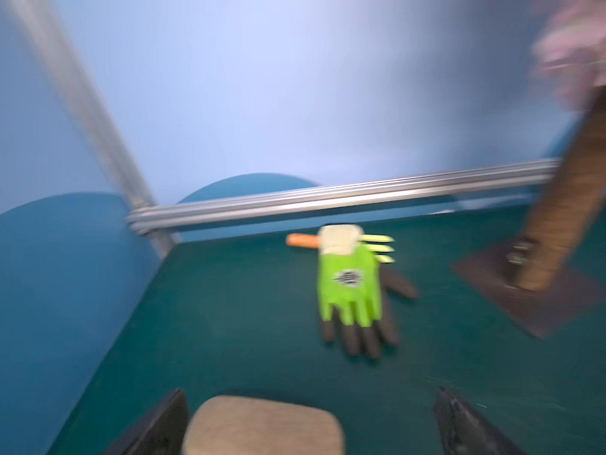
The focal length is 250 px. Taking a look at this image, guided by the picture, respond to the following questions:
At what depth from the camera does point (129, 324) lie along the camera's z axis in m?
0.417

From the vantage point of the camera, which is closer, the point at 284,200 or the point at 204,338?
the point at 204,338

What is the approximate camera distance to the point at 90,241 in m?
0.454

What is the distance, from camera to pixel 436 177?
452mm

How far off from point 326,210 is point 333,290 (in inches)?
7.64

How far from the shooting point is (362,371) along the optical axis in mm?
295

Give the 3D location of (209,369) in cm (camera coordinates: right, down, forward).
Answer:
(-12.5, 17.9, 33.6)

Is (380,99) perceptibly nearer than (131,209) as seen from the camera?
Yes

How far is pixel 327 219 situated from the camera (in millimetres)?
538

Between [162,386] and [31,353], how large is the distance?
0.205 metres

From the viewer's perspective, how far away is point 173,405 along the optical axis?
3.27 inches

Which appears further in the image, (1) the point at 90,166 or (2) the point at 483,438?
(1) the point at 90,166

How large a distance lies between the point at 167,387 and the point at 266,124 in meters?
0.402

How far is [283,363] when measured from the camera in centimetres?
32.1

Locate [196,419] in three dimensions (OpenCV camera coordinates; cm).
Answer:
(-11.7, 19.7, 27.2)

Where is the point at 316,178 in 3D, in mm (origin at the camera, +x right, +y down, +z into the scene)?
(28, -89, 511)

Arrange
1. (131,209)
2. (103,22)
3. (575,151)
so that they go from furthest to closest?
1. (131,209)
2. (103,22)
3. (575,151)

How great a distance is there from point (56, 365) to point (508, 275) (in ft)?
2.209

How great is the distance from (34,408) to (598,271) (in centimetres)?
80.8

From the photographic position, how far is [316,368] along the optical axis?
30.7 centimetres

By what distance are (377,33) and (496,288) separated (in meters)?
0.379

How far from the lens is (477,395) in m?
0.255

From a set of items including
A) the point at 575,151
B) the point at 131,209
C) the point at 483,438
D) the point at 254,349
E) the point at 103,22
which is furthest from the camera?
the point at 131,209
